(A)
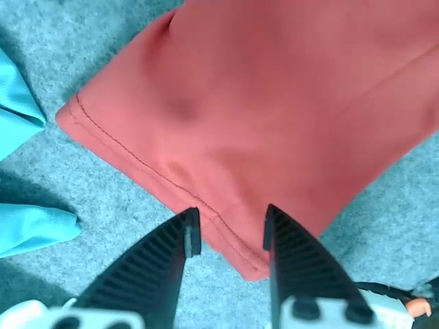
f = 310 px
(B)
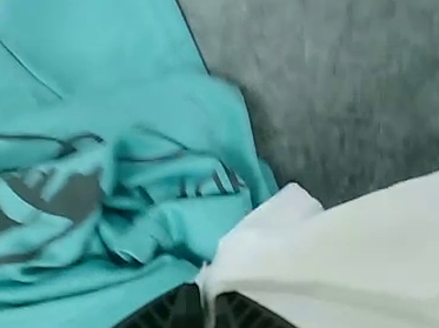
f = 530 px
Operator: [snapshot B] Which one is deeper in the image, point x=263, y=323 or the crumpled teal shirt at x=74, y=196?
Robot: crumpled teal shirt at x=74, y=196
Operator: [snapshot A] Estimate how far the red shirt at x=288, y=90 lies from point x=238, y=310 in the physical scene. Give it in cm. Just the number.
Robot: 18.9
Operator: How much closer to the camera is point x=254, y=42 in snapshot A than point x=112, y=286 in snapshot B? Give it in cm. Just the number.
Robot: 6.8
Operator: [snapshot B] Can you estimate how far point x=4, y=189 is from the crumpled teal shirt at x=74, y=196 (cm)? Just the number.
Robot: 3.2
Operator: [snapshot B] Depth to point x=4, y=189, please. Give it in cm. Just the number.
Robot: 23.2
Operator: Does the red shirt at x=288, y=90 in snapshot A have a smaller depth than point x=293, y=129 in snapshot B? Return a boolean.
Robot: True
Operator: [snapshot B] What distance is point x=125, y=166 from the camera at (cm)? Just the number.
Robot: 23.1
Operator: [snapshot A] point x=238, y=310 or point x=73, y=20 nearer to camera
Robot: point x=73, y=20
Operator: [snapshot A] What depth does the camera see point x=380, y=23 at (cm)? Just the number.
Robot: 15.7
